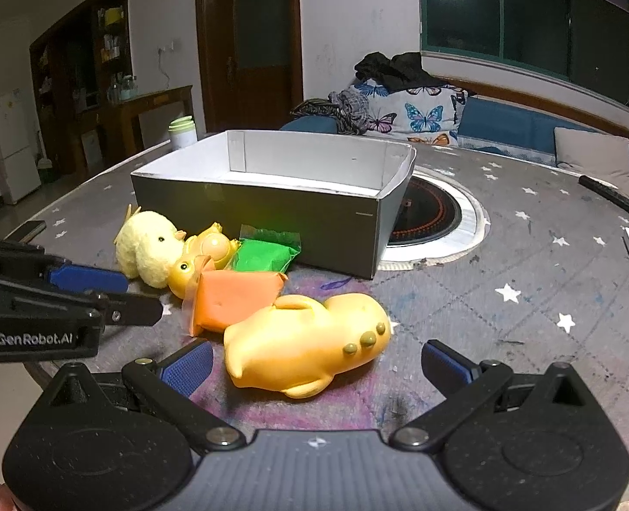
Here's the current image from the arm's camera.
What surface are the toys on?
A grey table covering with white stars
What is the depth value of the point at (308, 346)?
15.9cm
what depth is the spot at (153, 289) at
25.9cm
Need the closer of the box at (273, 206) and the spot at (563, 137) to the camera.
the box at (273, 206)
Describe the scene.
Several yellow toys and orange and green packets lie on a grey, star-patterned table in front of an open box. Black gripper parts are visible at the left and bottom of the view. Behind the table are a blue seat with cushions, a brown door and wooden shelves.
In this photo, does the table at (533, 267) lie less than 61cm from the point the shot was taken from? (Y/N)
Y
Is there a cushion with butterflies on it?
Yes, a white cushion with butterflies is in the background.
